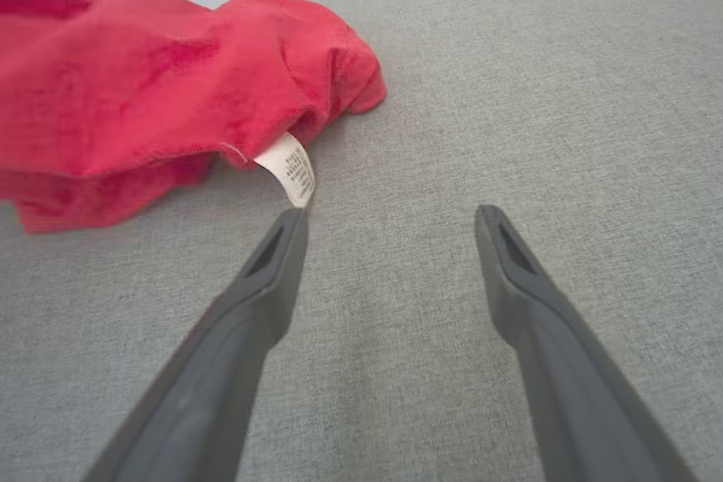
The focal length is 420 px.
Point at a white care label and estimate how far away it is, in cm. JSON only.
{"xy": [282, 160], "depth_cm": 19.5}
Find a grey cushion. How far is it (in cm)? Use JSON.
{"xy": [701, 143], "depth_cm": 19.4}
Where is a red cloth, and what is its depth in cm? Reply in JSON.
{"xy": [70, 92], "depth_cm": 17.3}
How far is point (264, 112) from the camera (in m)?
0.192
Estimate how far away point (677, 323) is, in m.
0.149
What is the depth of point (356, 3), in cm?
35.7
